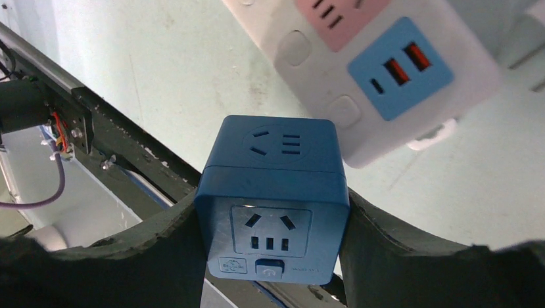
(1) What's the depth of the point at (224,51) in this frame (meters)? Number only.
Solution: 0.210
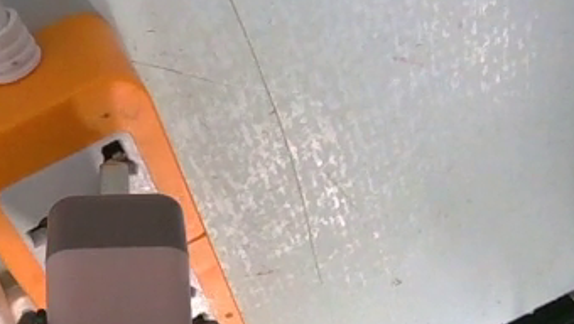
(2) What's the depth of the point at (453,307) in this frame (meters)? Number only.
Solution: 0.326
